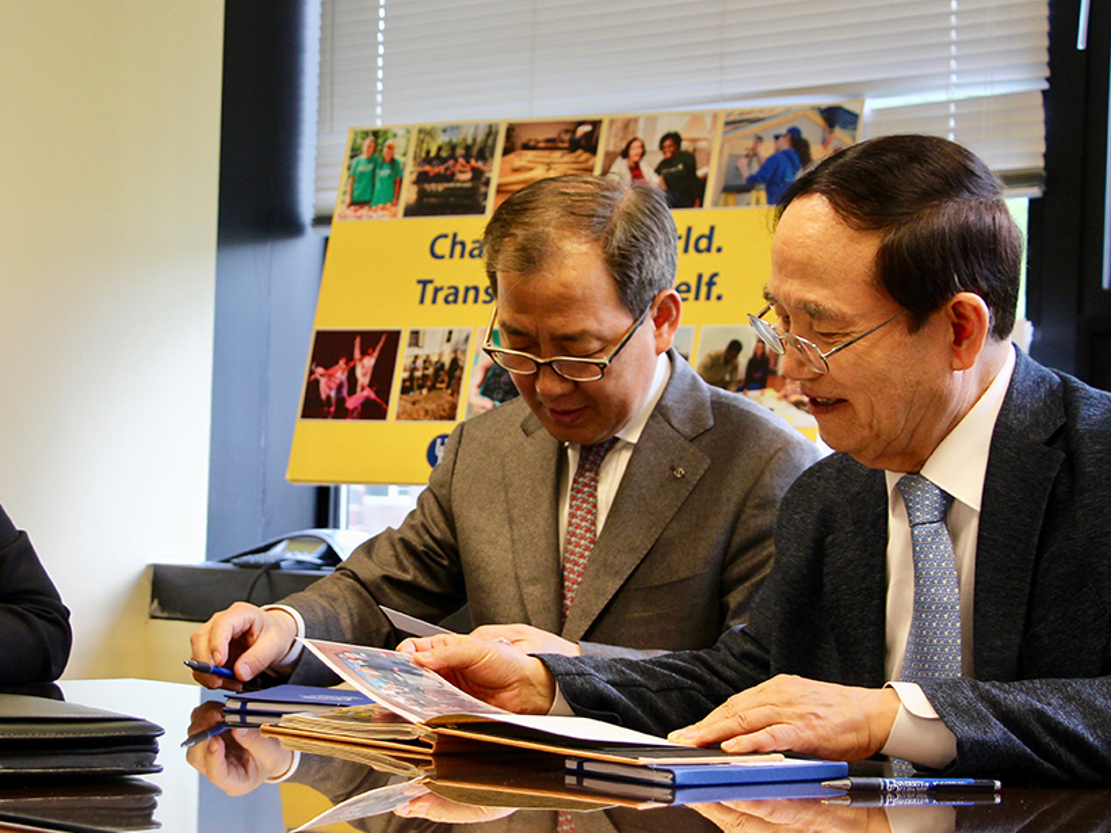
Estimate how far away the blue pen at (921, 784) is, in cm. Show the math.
Edge pixels: (821, 783), (1001, 785)
Actual span parallel to the image plane ≈ 14.4 cm
Apparent span = sqrt((1001 - 821)^2 + (785 - 783)^2) = 180 px
Focal length ≈ 1390 px
Depth = focal length * actual span / apparent span = 1390 * 14.4 / 180 = 111.2 cm
